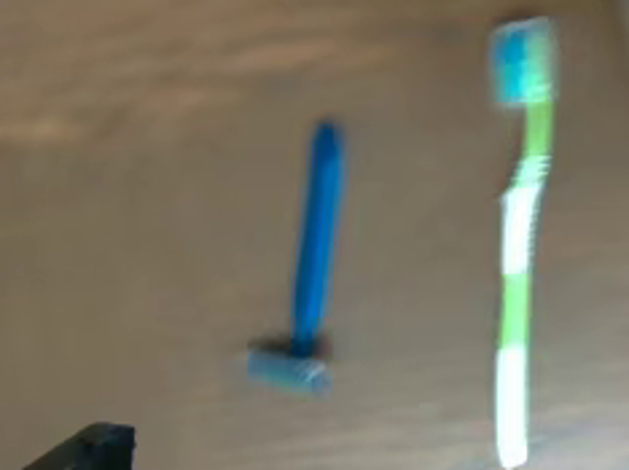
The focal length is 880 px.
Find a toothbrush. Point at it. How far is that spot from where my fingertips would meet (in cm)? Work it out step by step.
Where the fingertips would meet: pixel (417, 466), depth ~ 9.5 cm
Toothbrush: pixel (522, 47), depth ~ 39.6 cm
Forward = object depth - fingertip depth = 39.6 - 9.5 = 30.1 cm
Right of the fingertips ~ 4.5 cm
Down from the fingertips ~ -8.4 cm
Total distance = sqrt(forward**2 + right**2 + down**2) = sqrt(30.1**2 + 4.5**2 + (-8.4)**2) = 31.6 cm
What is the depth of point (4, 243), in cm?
41.1
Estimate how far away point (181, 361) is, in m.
0.394
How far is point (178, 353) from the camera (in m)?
0.395
